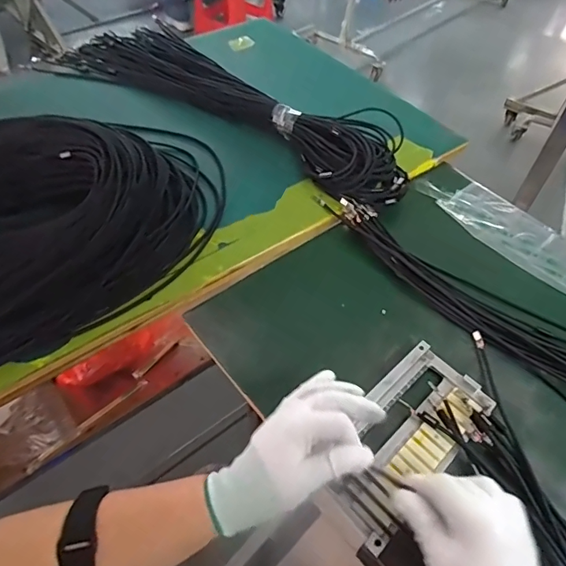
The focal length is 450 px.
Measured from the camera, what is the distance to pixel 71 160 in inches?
22.66

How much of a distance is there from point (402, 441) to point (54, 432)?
2.060 feet

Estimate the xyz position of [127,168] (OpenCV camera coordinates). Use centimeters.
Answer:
(-17.6, -13.0, 51.4)

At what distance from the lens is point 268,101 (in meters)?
0.738

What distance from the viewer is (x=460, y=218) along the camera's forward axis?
0.645 m

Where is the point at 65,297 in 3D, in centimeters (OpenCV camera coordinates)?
(-23.9, 1.6, 50.1)

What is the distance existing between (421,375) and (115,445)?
591mm

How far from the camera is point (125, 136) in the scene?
0.571 metres

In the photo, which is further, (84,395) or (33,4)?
(33,4)

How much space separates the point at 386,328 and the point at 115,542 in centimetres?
34.3

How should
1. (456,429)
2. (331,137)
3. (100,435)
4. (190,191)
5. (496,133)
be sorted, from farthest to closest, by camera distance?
(496,133) → (100,435) → (331,137) → (190,191) → (456,429)

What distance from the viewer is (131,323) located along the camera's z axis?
50.7cm

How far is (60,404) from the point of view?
0.805 m

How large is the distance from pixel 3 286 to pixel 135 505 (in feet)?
0.922

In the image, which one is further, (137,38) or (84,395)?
(137,38)

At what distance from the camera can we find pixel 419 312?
1.769ft

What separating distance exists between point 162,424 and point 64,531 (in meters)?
0.514

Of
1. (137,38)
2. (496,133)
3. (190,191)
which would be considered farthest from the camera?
(496,133)

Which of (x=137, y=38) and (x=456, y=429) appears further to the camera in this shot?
(x=137, y=38)

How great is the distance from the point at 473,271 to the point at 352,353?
0.826 ft

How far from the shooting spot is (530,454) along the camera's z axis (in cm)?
44.9

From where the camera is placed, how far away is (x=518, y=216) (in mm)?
647

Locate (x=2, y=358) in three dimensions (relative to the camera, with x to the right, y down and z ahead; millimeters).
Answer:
(-289, 78, 473)
